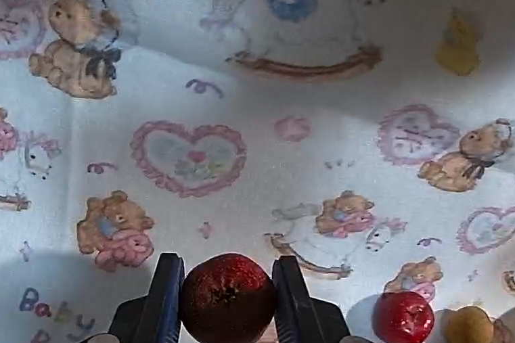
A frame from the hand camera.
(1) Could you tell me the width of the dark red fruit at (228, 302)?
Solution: 2.7 centimetres.
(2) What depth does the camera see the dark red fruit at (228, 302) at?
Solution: 10.7 centimetres.
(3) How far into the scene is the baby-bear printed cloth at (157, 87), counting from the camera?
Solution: 11.7 centimetres.
